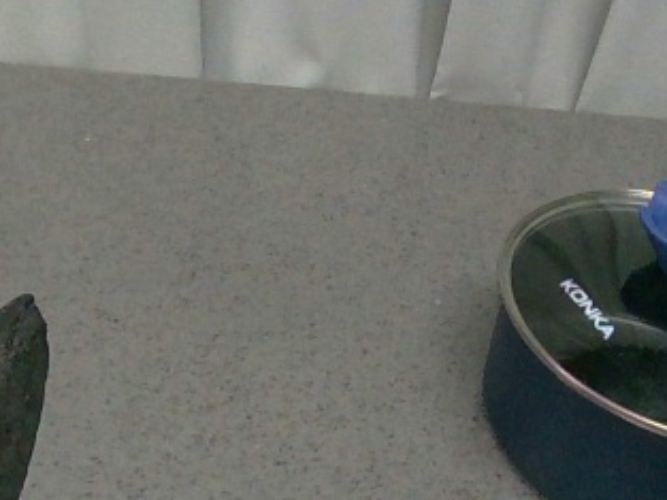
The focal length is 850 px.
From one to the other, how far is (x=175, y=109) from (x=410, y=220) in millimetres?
224

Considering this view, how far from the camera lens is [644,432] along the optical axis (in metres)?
0.348

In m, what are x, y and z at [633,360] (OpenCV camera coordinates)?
(0.127, 0.046, 0.368)

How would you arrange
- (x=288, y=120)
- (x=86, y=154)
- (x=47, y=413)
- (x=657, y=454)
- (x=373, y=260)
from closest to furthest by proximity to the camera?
(x=657, y=454) → (x=47, y=413) → (x=373, y=260) → (x=86, y=154) → (x=288, y=120)

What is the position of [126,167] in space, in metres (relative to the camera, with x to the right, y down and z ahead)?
(-0.150, -0.061, 0.613)

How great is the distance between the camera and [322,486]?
0.414 metres

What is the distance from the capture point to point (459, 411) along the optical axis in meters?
0.457

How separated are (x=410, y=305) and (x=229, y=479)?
0.535 feet

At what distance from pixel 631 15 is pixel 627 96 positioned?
0.262ft

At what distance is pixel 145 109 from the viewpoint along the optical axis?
0.677m

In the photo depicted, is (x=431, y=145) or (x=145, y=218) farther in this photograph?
(x=431, y=145)

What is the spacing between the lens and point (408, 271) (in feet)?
1.783

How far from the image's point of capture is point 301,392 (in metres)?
0.458

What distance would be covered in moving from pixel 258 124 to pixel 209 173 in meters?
0.080

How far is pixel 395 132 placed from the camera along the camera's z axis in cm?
67.9

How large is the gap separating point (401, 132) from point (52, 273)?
0.979ft

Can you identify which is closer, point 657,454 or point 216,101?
point 657,454

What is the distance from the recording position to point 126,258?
53.5 centimetres

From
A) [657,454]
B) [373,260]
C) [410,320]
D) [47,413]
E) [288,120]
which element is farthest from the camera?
[288,120]

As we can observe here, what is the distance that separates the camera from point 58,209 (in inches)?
22.35

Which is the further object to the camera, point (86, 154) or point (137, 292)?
point (86, 154)

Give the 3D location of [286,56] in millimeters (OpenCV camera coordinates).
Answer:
(-40, -165, 712)

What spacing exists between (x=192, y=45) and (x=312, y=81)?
0.348 ft
